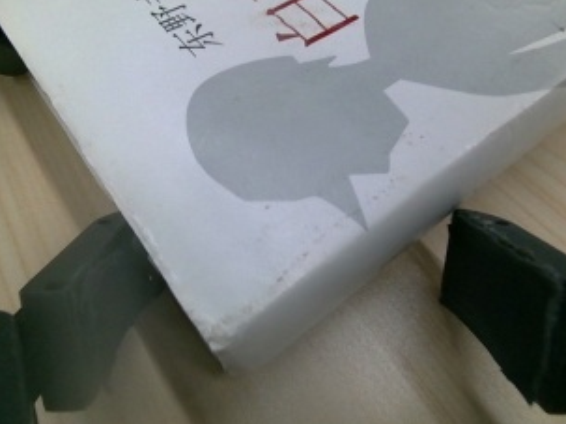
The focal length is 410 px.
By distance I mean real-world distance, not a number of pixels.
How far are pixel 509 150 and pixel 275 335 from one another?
0.07 metres

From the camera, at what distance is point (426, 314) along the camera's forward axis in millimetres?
103

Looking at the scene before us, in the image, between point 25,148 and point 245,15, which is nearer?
point 245,15

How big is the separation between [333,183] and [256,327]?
28 millimetres

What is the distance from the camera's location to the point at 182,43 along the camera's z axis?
0.281 ft

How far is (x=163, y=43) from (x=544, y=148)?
0.386 feet

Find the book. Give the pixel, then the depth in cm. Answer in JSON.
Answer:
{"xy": [266, 154], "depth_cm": 7.5}

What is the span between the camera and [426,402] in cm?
9.4

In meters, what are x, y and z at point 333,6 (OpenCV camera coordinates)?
(0.011, -0.046, 0.092)

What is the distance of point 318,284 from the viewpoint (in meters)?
0.07

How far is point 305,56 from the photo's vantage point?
0.09 m

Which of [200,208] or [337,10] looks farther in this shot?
[337,10]

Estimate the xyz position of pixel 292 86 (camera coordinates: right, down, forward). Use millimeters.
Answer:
(2, -25, 82)

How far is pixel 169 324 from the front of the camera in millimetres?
97

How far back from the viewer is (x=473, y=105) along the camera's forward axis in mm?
80

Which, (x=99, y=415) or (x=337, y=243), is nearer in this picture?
(x=337, y=243)

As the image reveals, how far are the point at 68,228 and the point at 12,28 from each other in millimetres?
52

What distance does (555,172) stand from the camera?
4.99 inches
